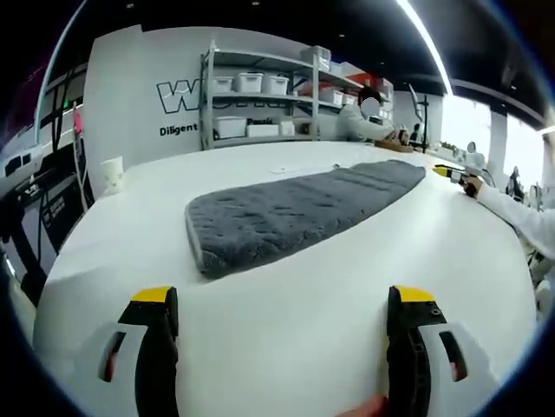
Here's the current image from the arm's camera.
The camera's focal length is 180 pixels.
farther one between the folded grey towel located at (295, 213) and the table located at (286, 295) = folded grey towel
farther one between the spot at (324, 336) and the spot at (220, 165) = spot at (220, 165)
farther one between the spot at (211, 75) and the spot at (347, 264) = spot at (211, 75)
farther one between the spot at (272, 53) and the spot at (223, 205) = spot at (272, 53)
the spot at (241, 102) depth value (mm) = 2343
